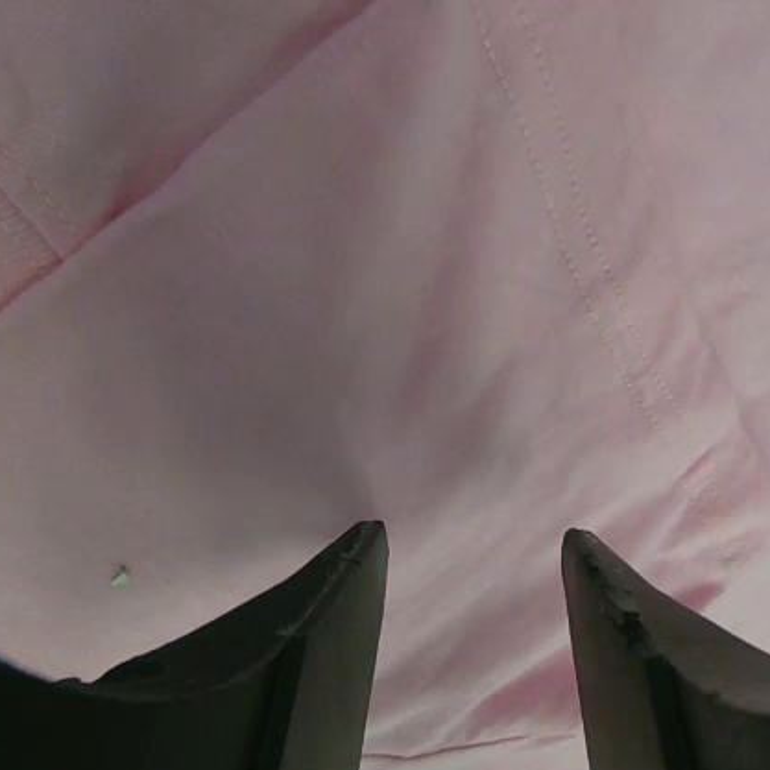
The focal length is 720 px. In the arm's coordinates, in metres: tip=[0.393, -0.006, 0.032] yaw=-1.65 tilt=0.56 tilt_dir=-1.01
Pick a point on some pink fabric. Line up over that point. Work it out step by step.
Pink fabric: at (691, 281)
Where the gripper would land: (437, 495)
Error right in the image ≈ 0.064 m
Error up in the image ≈ 0.042 m
Image right, in the arm's axes = (cos(yaw), sin(yaw)) = (cos(-1.65), sin(-1.65)) = (-0.079, -0.997)
Image up, in the arm's axes = (-sin(yaw), cos(yaw)) = (0.997, -0.079)
Move = error right · image right + error up · image up = 0.064 · (-0.079, -0.997) + 0.042 · (0.997, -0.079) = (0.037, -0.067) m
Target = tip + move = (0.393, -0.006) + (0.037, -0.067) = (0.430, -0.073) m
Distance to move = √(0.037² + (-0.067)²) = 0.077 m
Lined up to begin with (within 0.02 m)? 0.077 ≥ 0.02, so no
